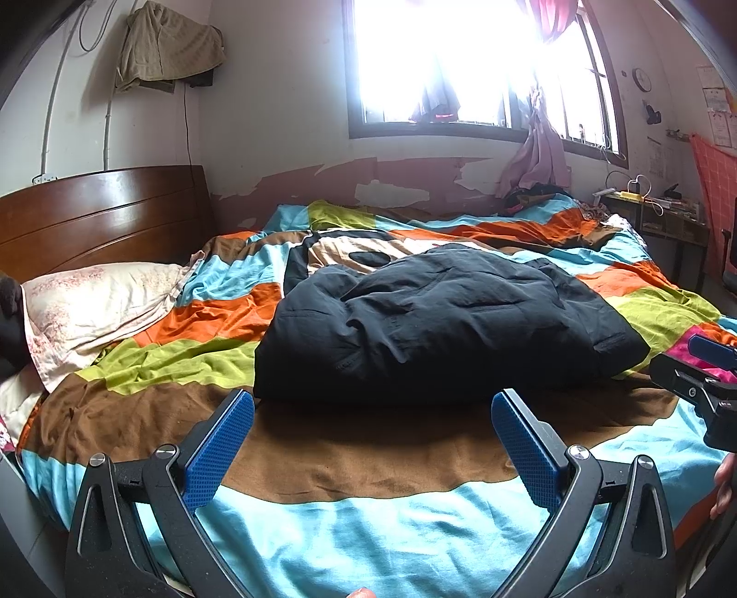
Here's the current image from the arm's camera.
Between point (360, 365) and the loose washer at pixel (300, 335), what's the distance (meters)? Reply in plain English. I'd need a view that shows the loose washer, and this one doesn't.
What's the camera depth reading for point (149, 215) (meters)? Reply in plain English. The depth of point (149, 215) is 0.90 meters.
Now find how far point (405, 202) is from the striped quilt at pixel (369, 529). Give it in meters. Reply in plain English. The striped quilt at pixel (369, 529) and point (405, 202) are 1.43 meters apart.
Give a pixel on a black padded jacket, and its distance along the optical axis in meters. (442, 322), 0.30 meters
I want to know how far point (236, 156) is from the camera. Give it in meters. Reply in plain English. The photo places point (236, 156) at a depth of 1.30 meters.
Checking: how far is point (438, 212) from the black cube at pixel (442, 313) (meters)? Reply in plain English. The camera can't see the black cube from here.
